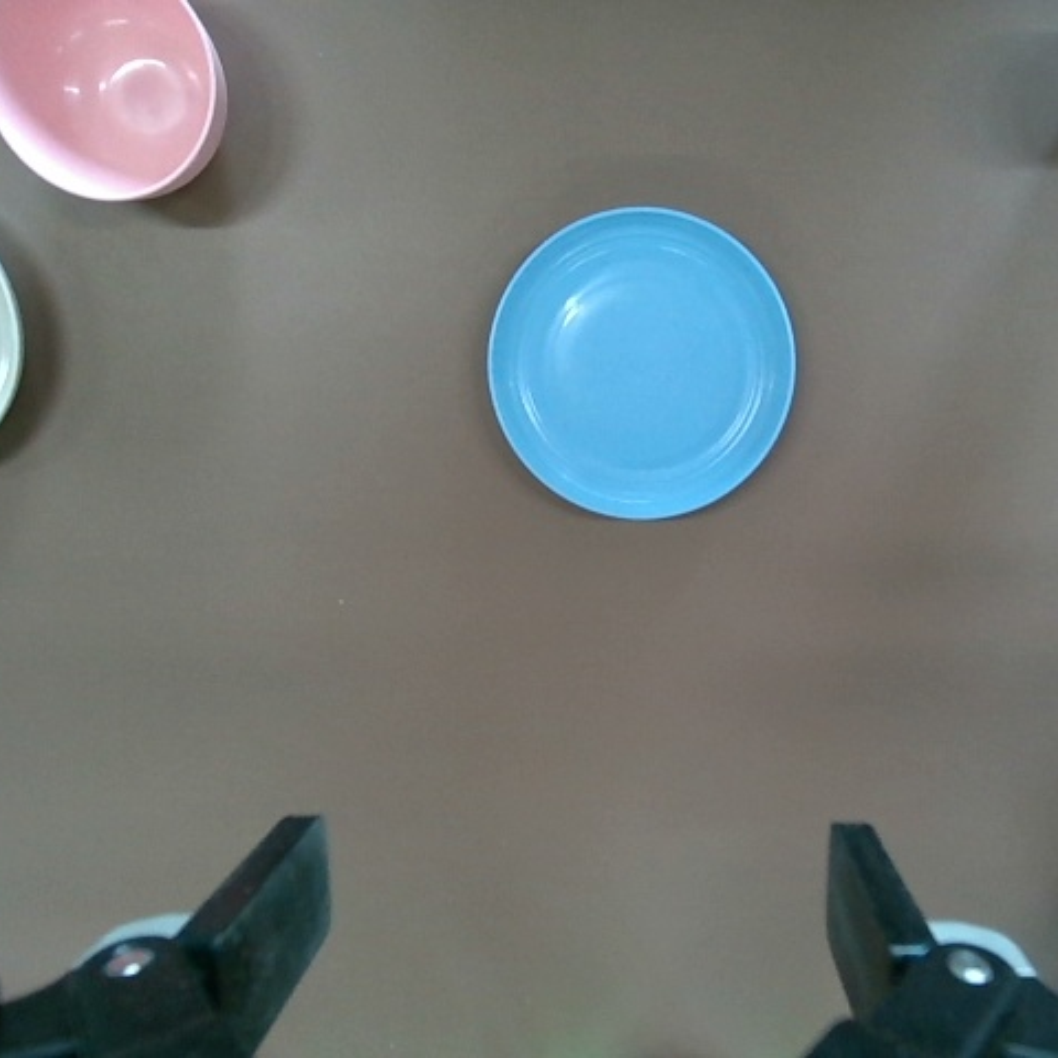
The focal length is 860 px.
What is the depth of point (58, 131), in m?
0.52
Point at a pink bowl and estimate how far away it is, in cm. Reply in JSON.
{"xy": [104, 89], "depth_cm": 53.0}
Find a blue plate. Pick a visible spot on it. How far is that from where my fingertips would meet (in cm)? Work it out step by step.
Where the fingertips would meet: pixel (586, 843), depth ≈ 16.4 cm
Blue plate: pixel (644, 331), depth ≈ 56.6 cm
Forward = object depth − fingertip depth = 56.6 − 16.4 = 40.2 cm
Right of the fingertips ≈ 1.2 cm
Down from the fingertips ≈ -19.3 cm
Total distance = √(forward² + right² + down²) = √(40.2² + 1.2² + (-19.3)²) = 44.6 cm
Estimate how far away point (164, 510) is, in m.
0.60
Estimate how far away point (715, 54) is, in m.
0.54
